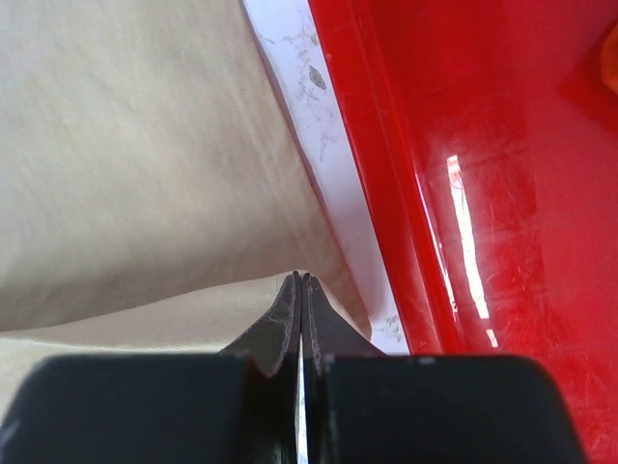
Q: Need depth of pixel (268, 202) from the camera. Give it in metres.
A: 0.223 m
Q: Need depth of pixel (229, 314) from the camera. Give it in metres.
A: 0.239 m
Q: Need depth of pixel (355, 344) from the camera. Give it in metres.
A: 0.083 m
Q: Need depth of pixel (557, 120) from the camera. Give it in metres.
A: 0.181 m
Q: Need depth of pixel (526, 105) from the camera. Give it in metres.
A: 0.182 m
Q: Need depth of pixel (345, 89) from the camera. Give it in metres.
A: 0.126 m
